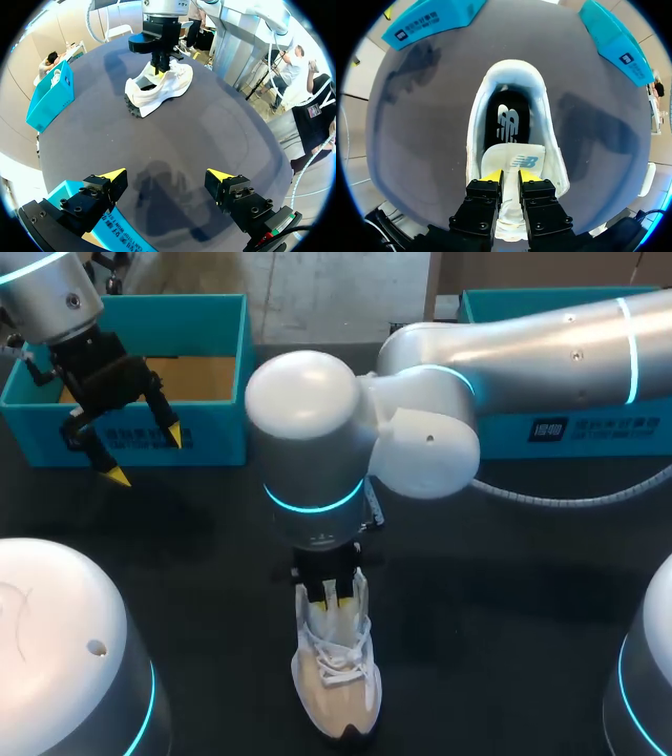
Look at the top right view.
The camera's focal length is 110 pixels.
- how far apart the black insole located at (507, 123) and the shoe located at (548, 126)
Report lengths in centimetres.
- Roughly 6 centimetres.
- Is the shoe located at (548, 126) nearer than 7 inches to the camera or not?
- Yep.
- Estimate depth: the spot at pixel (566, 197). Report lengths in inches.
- Roughly 8 inches.
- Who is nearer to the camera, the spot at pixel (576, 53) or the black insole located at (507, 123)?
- The black insole located at (507, 123).
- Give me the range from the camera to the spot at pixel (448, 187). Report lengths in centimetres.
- Roughly 18 centimetres.
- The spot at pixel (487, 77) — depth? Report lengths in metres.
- Roughly 0.08 metres.
